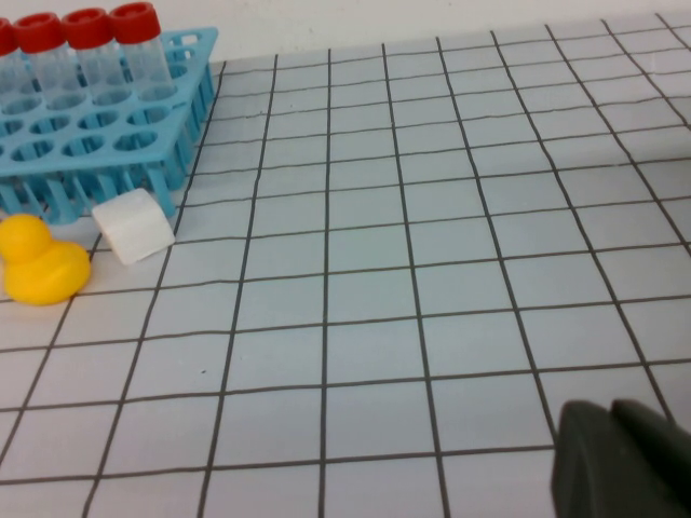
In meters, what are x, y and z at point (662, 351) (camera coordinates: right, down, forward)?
(0.144, 0.037, 0.291)

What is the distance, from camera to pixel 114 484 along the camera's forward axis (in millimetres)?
268

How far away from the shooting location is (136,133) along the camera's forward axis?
0.387 m

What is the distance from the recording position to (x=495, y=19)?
0.552 m

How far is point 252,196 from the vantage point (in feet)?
1.349

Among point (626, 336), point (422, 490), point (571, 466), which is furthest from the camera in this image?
point (626, 336)

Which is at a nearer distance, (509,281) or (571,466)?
(571,466)

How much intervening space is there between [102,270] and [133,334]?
59 mm

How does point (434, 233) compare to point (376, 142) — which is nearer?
point (434, 233)

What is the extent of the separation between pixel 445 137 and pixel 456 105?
0.045 metres

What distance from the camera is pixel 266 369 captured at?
305mm

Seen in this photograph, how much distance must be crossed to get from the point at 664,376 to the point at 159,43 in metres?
0.330

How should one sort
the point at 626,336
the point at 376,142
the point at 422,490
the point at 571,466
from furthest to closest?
the point at 376,142, the point at 626,336, the point at 422,490, the point at 571,466

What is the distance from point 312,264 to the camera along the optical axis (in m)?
0.357

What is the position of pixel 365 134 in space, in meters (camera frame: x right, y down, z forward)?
(0.020, -0.093, 0.455)

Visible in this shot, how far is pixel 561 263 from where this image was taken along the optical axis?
339mm

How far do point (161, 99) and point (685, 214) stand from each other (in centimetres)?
31.7

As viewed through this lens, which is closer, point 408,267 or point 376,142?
point 408,267

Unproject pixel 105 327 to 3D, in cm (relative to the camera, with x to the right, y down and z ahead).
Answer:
(-11.8, 3.0, 33.5)

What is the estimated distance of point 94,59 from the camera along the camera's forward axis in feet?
1.315

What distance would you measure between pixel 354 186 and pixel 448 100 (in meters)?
0.121

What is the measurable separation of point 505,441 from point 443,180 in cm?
18.6

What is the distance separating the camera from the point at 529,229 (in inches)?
14.21
